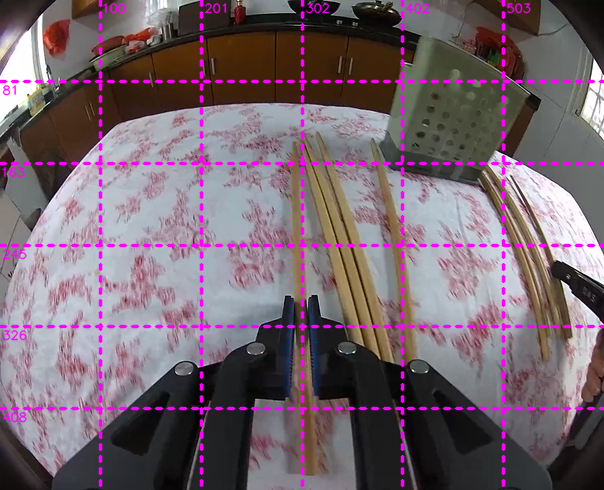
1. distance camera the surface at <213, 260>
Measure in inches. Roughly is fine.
The z-distance from the camera to the surface at <213, 260> is 6 inches.
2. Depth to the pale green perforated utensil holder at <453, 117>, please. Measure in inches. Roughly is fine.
As far as I can tell, the pale green perforated utensil holder at <453, 117> is 6 inches from the camera.
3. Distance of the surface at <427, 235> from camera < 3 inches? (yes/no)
No
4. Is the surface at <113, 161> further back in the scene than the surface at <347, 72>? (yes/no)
No
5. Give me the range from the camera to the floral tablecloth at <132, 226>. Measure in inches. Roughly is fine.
Seen from the camera, the floral tablecloth at <132, 226> lies at a depth of 6 inches.
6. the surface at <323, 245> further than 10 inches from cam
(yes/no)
No
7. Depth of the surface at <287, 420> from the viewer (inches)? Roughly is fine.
The surface at <287, 420> has a depth from the camera of 4 inches.
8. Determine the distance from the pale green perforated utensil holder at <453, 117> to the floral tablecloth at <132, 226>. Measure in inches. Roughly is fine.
The 3D distance between the pale green perforated utensil holder at <453, 117> and the floral tablecloth at <132, 226> comes to 12 inches.
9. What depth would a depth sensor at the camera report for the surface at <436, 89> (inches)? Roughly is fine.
The depth of the surface at <436, 89> is 5 inches.
